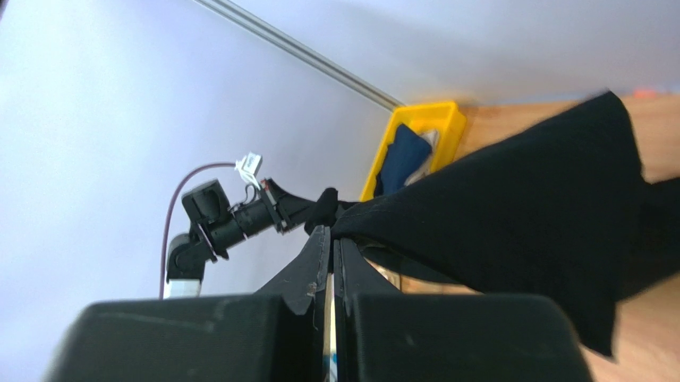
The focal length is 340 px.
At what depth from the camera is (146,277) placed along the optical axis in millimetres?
840

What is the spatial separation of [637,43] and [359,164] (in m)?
0.692

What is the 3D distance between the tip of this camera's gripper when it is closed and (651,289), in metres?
0.513

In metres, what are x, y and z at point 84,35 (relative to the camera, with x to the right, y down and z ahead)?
(-0.533, -0.328, 0.719)

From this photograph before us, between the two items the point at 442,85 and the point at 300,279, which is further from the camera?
the point at 442,85

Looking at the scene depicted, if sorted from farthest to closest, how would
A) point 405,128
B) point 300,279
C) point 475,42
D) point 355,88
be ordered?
point 355,88
point 405,128
point 475,42
point 300,279

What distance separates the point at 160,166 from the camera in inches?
32.29

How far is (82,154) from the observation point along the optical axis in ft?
2.468

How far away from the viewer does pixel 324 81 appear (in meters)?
0.953

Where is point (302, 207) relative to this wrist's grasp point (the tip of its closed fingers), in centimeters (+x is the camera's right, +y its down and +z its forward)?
(-6.0, 1.4, 48.2)

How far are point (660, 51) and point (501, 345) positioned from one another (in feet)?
1.992

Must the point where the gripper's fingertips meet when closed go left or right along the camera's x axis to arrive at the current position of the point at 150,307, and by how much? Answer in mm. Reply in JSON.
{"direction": "left", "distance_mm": 18}

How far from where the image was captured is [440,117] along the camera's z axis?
2.827 feet

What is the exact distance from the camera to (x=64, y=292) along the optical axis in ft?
2.546

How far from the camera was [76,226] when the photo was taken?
0.769 m

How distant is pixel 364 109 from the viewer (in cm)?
101.9

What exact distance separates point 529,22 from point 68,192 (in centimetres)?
94.2

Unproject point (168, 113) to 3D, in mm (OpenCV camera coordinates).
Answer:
(-397, -181, 808)

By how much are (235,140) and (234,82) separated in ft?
0.477

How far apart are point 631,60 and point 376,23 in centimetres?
39.8

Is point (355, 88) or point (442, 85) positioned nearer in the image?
point (442, 85)

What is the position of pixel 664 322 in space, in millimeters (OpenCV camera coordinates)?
(406, 164, 420)

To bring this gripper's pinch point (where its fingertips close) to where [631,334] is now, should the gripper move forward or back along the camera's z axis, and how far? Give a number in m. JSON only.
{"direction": "forward", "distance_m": 0.291}

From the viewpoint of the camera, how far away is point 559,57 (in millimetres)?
528

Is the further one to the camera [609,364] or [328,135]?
[328,135]

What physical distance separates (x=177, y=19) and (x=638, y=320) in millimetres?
1000

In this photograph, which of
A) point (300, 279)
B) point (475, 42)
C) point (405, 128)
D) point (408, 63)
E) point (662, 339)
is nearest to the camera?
point (300, 279)
